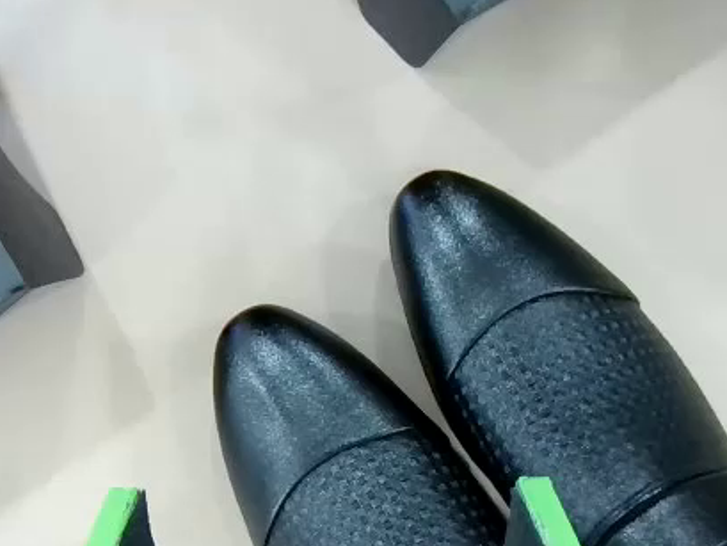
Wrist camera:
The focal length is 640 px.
1. Who's closer to the camera, point [317, 434] or point [39, 18]?
[a] point [317, 434]
[b] point [39, 18]
a
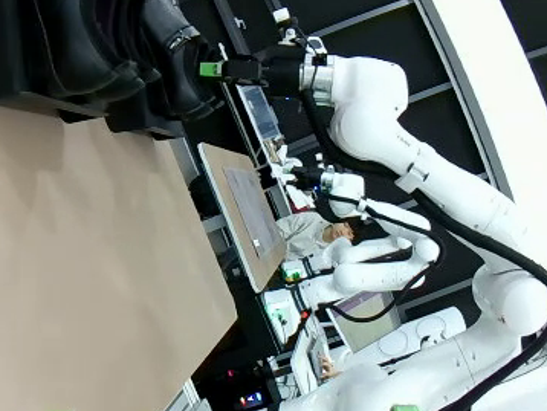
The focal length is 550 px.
2. Who's closer to the camera, point [416, 40] or point [266, 258]?
[a] point [266, 258]
[b] point [416, 40]
a
